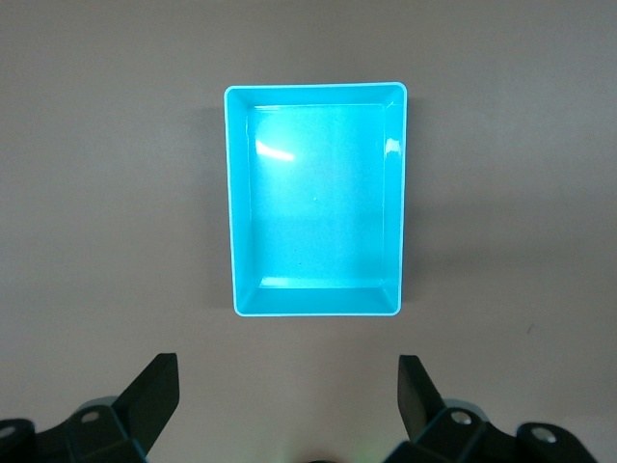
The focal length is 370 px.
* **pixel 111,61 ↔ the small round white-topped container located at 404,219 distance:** no small round white-topped container visible
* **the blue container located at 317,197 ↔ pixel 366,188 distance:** 0.081 meters
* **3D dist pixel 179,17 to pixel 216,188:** 0.264 meters
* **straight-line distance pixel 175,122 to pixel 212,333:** 0.360 meters
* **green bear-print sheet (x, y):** no green bear-print sheet in this image
